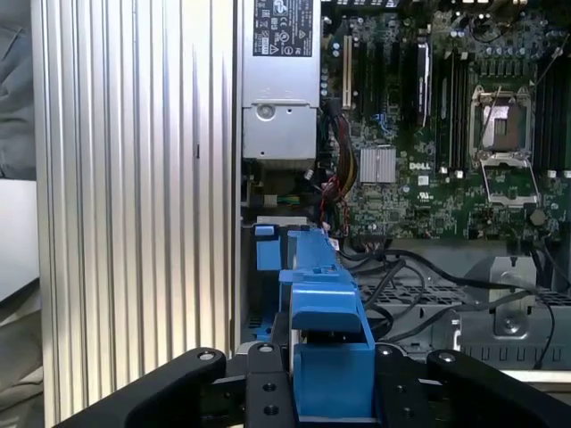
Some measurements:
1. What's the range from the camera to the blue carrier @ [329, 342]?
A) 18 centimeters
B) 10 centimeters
B)
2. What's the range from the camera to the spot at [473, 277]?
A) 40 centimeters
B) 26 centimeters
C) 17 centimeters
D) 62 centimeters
A)
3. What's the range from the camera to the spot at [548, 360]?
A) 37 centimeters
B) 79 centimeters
A)
